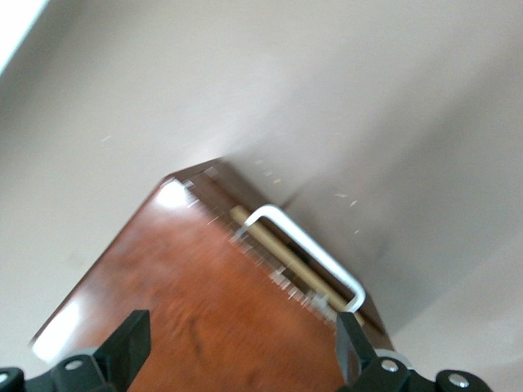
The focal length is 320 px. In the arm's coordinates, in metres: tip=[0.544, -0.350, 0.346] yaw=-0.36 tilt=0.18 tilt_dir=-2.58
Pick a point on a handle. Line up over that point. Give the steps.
Handle: pixel (270, 211)
Spot straight below the gripper: (273, 215)
Offset right in the image ≈ -0.004 m
Offset up in the image ≈ 0.004 m
Image right, in the arm's axes = (cos(yaw), sin(yaw)) = (cos(-0.36), sin(-0.36)) = (0.936, -0.352)
Image up, in the arm's axes = (-sin(yaw), cos(yaw)) = (0.352, 0.936)
Move = offset right × image right + offset up × image up = -0.004 × (0.936, -0.352) + 0.004 × (0.352, 0.936) = (-0.002, 0.005) m
Target = tip + move = (0.544, -0.350) + (-0.002, 0.005) = (0.542, -0.345) m
Length of the move = √((-0.002)² + 0.005²) = 0.005 m
Lined up before moving (within 0.02 m)? 0.005 < 0.02, so yes
